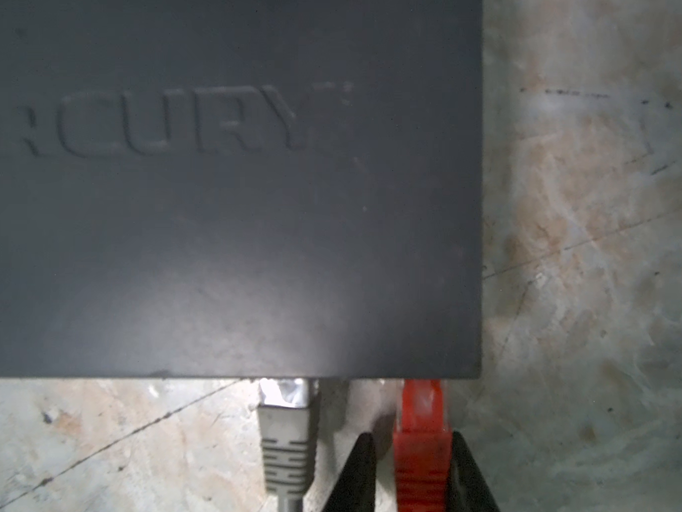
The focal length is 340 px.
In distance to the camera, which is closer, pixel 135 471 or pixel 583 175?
pixel 583 175

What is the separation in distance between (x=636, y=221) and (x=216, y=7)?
4.21 inches

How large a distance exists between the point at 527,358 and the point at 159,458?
0.11 meters

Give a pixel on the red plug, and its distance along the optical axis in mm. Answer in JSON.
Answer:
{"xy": [420, 426], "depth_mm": 77}

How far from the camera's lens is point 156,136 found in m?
0.08

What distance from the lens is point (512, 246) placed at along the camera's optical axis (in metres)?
0.08

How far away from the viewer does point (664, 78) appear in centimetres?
7.1

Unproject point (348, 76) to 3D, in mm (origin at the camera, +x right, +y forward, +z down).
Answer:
(2, 68, -33)

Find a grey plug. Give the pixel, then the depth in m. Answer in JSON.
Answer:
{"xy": [286, 431], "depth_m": 0.083}

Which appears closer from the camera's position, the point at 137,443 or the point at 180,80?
the point at 180,80

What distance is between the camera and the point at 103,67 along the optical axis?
0.08 m

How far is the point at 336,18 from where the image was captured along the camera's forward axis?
0.07 meters

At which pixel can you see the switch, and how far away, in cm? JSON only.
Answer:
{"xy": [200, 198], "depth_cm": 7.7}

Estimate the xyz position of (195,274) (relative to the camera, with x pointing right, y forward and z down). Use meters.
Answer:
(-0.030, 0.079, 0.004)

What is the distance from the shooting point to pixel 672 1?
7.0 centimetres

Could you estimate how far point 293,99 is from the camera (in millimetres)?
70

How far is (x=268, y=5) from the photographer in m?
0.07

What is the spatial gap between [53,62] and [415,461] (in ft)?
0.36

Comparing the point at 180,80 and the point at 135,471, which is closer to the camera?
the point at 180,80

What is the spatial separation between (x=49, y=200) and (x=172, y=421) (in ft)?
0.21
